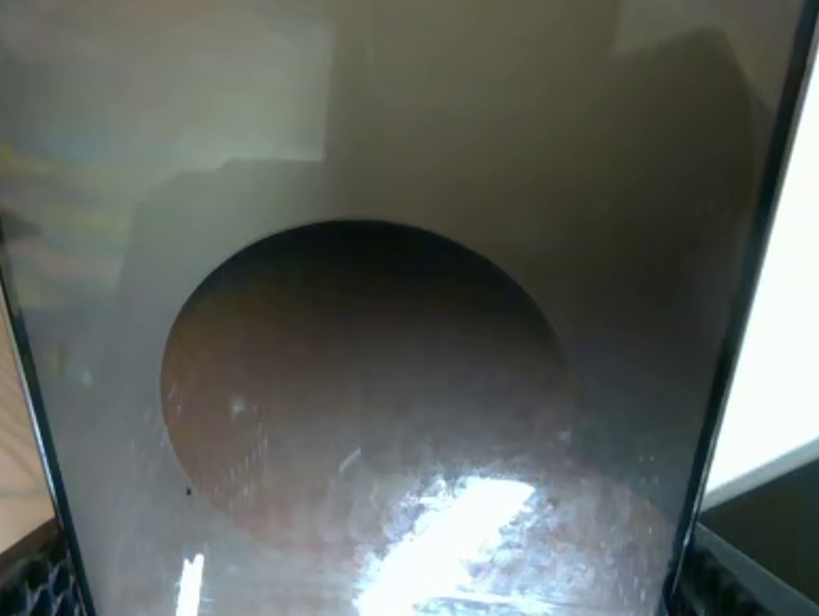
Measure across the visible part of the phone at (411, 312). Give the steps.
Actual size ≈ 8.5 cm
Edge pixels: (11, 312), (745, 312)
Size in the image = 745 - 11 = 734 px
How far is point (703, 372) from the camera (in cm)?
8.2
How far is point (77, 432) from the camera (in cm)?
8.8
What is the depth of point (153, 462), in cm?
9.0
